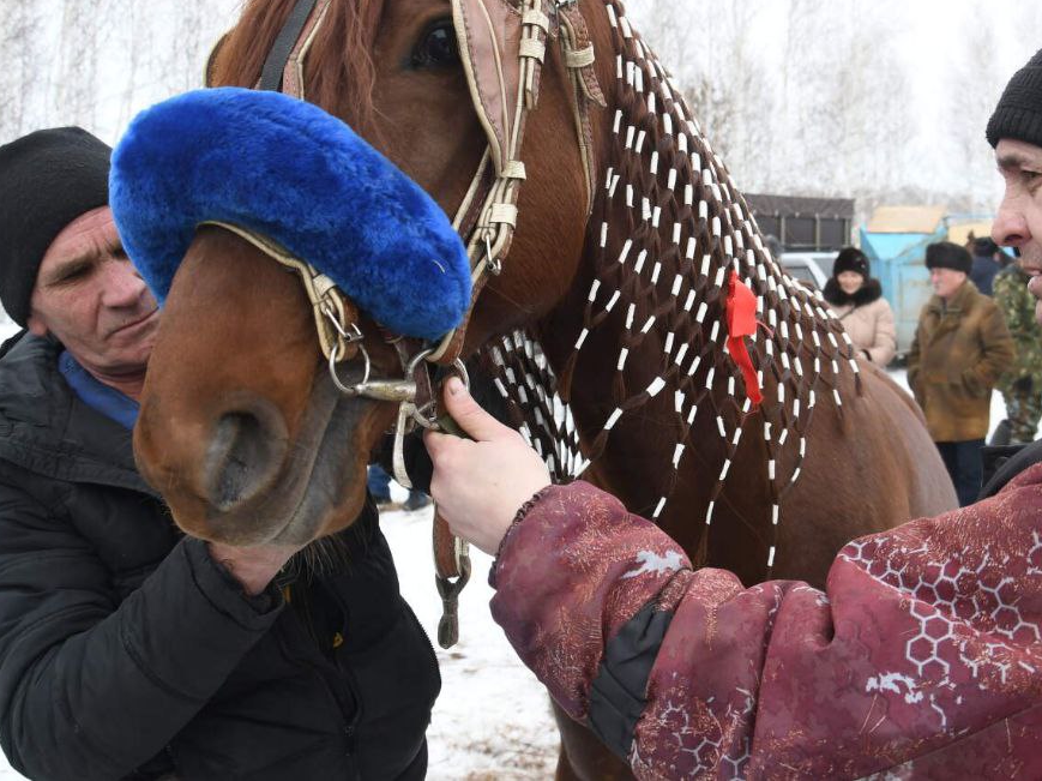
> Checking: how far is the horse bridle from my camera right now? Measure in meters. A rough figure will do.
0.88 metres
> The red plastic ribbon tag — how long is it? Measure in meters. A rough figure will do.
0.14 metres
